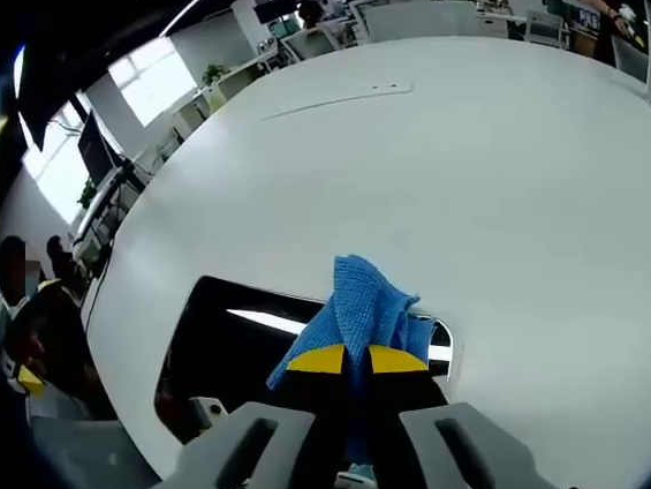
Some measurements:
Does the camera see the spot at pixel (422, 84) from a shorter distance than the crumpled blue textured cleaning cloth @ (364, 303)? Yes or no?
No.

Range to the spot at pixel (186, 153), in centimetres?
About 59.1 centimeters.

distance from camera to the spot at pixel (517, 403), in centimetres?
About 7.8 centimeters.

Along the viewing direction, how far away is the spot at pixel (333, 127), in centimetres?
About 31.5 centimeters.

